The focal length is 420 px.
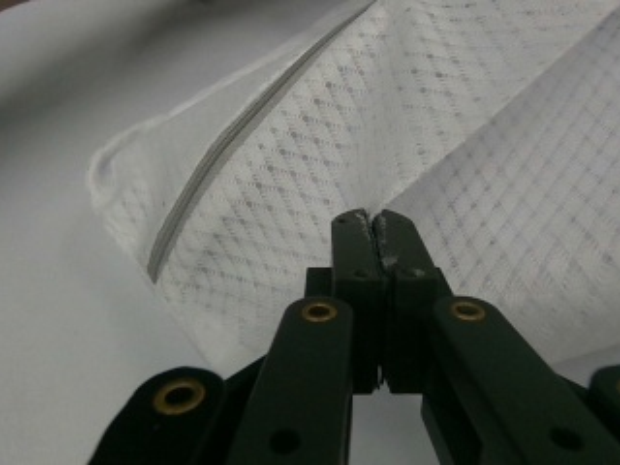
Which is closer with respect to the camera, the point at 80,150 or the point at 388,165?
the point at 388,165

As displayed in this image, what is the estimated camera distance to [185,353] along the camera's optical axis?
160 millimetres

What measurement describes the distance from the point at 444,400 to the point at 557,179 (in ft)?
0.297

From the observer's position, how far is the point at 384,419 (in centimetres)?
12.7

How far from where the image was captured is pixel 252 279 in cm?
15.5

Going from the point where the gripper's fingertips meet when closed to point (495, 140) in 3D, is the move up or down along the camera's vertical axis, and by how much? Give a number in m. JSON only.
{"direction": "up", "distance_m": 0.038}

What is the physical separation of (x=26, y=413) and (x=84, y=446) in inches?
1.36

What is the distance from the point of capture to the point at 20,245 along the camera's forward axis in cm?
22.1

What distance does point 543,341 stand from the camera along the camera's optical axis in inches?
4.04

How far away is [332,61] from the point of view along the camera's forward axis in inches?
6.31

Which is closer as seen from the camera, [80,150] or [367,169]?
[367,169]

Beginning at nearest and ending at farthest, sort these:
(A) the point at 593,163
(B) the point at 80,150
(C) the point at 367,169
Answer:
(A) the point at 593,163 → (C) the point at 367,169 → (B) the point at 80,150

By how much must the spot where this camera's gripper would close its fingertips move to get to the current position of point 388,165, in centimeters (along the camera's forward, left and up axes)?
(3.4, -0.9, 3.0)

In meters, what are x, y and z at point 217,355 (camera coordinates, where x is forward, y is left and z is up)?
(0.146, 0.031, -0.042)

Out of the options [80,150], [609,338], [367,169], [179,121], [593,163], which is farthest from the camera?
[80,150]

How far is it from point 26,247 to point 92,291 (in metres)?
0.055

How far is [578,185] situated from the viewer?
12.1 centimetres

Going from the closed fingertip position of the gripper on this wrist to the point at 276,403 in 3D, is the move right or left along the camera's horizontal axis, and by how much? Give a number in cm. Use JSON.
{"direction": "left", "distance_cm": 2.2}

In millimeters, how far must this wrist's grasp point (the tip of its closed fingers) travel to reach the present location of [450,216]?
37

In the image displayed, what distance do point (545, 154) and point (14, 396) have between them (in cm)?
22.5

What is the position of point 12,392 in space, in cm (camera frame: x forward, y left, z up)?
(18.4, 12.3, -6.6)

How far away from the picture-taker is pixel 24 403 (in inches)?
7.07

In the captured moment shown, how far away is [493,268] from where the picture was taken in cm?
11.6

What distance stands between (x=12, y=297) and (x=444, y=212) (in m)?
0.200

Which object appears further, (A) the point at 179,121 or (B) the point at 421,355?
(A) the point at 179,121

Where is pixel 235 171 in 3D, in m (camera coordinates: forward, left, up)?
(0.167, 0.029, 0.024)

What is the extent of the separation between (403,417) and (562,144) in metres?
0.101
